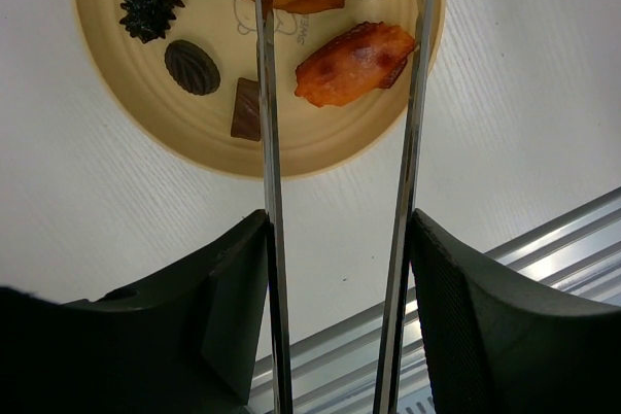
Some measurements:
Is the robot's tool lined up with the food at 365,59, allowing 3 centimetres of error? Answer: yes
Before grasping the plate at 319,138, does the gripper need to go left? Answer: yes
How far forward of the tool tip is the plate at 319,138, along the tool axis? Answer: 4.0 inches
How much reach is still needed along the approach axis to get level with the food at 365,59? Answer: 4.6 inches
